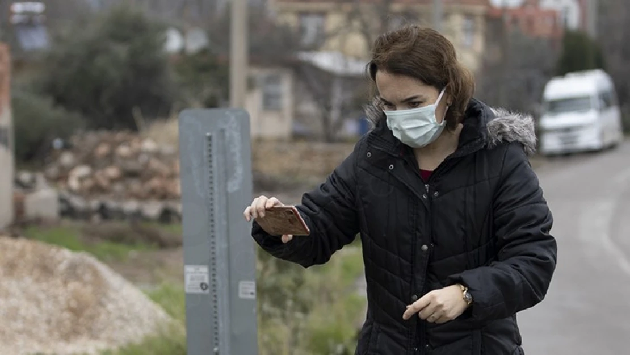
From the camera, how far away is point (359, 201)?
3.28 meters

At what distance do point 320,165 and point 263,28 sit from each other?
15.8 metres

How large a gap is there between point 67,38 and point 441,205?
22.1 metres

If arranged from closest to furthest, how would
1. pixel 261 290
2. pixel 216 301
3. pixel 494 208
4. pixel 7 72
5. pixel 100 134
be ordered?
pixel 494 208, pixel 216 301, pixel 261 290, pixel 7 72, pixel 100 134

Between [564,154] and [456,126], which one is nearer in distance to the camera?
[456,126]

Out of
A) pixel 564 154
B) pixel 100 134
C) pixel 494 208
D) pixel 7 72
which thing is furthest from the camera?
pixel 564 154

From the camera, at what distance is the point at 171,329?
20.7ft

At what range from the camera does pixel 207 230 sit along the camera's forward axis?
399 centimetres

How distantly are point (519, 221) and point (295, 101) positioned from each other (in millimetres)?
38501

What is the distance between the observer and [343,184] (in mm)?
3338

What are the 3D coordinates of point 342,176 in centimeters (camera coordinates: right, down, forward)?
(9, 0, 334)

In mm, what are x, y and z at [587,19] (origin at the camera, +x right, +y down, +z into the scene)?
(14219, -8256, 53250)

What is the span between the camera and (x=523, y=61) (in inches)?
2062

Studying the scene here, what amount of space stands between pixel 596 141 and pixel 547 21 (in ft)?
143

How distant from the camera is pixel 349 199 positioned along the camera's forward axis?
10.9 ft

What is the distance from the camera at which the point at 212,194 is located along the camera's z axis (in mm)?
3984

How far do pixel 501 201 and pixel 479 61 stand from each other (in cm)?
3576

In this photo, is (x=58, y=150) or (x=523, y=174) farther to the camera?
(x=58, y=150)

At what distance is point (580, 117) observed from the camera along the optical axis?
32.1m

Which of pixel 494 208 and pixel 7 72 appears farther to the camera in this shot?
pixel 7 72

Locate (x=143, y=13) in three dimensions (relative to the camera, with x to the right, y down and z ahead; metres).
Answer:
(-4.22, -4.03, 25.16)

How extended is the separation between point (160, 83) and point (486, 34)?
92.2ft

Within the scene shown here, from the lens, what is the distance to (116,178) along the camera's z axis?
53.6ft
